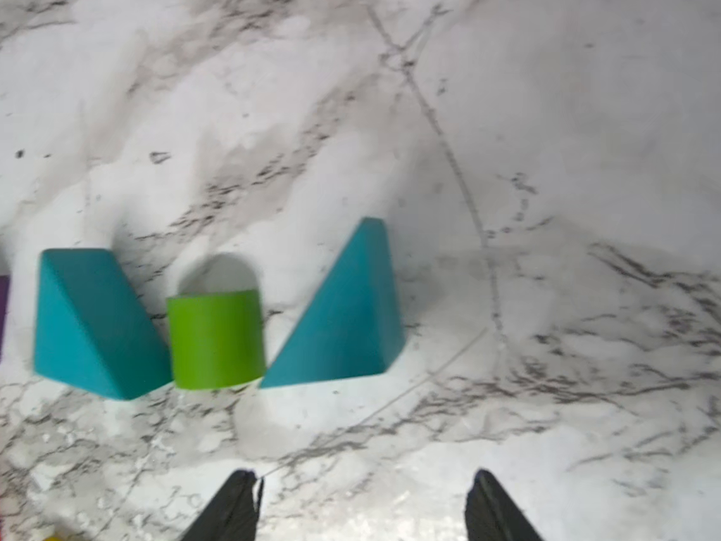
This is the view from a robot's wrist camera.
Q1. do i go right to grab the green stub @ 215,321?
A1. no

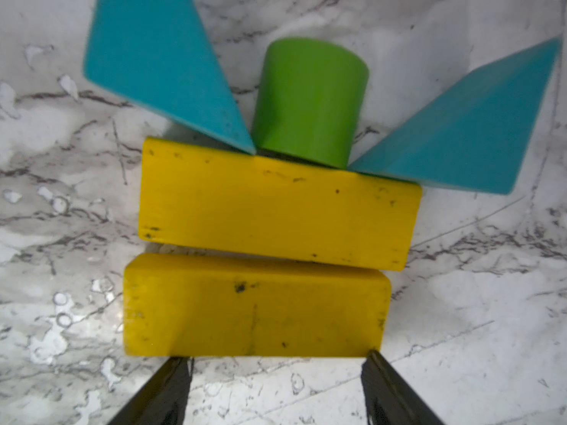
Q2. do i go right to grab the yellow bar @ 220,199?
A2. no

